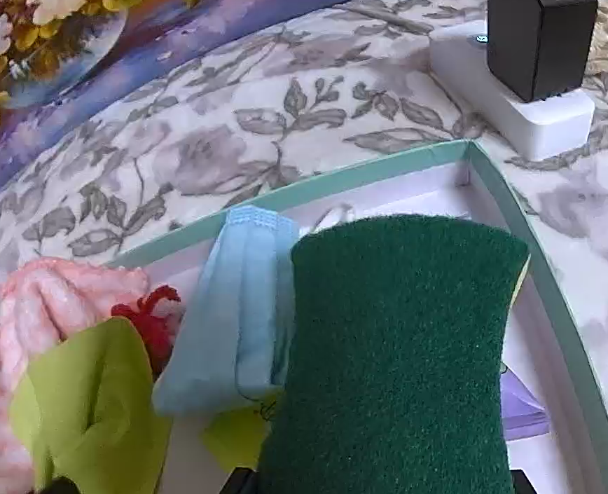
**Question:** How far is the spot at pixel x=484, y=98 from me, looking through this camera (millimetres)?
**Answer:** 228 millimetres.

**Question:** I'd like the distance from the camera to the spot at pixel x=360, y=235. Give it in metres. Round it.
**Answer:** 0.13 metres.

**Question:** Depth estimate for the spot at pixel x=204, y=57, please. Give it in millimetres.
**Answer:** 391 millimetres.

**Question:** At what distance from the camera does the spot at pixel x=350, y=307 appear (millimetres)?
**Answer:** 114 millimetres.

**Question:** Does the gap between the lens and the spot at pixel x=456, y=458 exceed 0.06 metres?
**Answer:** Yep.

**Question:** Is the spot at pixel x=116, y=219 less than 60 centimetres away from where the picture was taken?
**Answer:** Yep.

